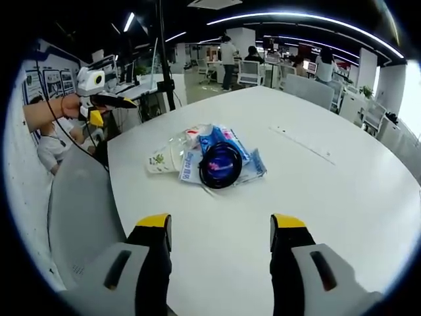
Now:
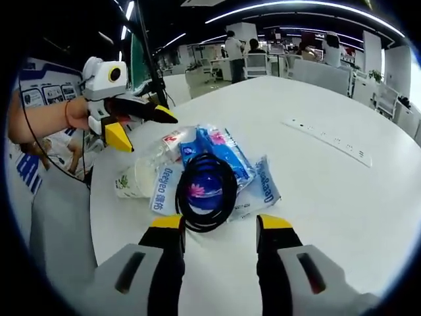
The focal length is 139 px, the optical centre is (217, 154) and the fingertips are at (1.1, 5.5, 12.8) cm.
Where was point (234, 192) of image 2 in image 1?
[240, 167]
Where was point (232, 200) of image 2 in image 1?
[238, 171]
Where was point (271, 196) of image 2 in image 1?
[261, 170]
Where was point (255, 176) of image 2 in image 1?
[250, 159]
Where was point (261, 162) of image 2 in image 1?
[254, 152]
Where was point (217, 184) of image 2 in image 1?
[229, 161]
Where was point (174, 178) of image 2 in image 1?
[196, 158]
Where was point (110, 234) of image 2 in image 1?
[141, 202]
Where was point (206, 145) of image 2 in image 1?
[219, 138]
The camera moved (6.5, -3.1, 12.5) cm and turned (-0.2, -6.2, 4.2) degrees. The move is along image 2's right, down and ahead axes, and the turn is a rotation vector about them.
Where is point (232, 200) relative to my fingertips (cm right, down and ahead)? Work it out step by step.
Match in image 1: (238, 171)
Lens distortion: too large to triangulate
Estimated depth ≈ 16.4 cm
Right of the camera ≈ 1.9 cm
Down from the camera ≈ 5.7 cm
Offset = (right, down, depth) − fingertips = (1.9, 5.7, 16.4) − (1.1, 5.5, 12.8) = (0.8, 0.2, 3.6) cm
Between the fingers? no
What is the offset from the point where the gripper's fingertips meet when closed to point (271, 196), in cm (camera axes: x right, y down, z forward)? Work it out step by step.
Match in image 1: (261, 170)
Lens distortion: too large to triangulate
Estimated depth ≈ 17.8 cm
Right of the camera ≈ 7.6 cm
Down from the camera ≈ 5.9 cm
Offset = (right, down, depth) − fingertips = (7.6, 5.9, 17.8) − (1.1, 5.5, 12.8) = (6.5, 0.4, 5.0) cm
Between the fingers? no
